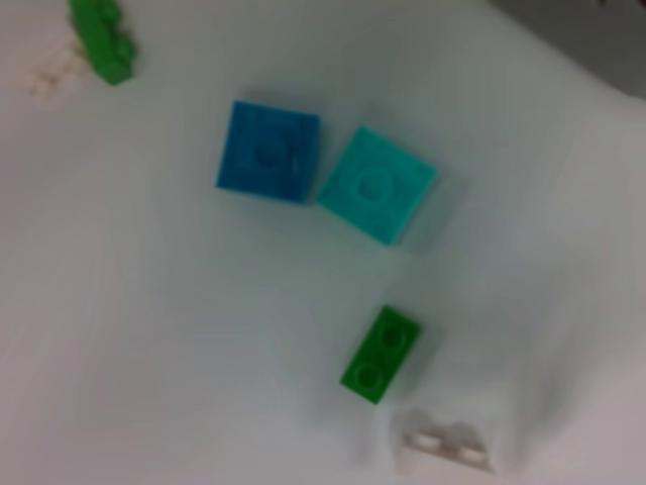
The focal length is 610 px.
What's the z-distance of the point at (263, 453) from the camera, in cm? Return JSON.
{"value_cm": 21.8}
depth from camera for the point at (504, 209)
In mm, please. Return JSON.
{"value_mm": 219}
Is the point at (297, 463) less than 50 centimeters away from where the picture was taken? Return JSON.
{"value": true}
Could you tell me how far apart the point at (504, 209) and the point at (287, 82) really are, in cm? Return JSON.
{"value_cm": 9.2}
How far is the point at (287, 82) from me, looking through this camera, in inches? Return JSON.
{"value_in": 9.0}
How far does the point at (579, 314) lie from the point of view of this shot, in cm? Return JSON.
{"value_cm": 21.4}
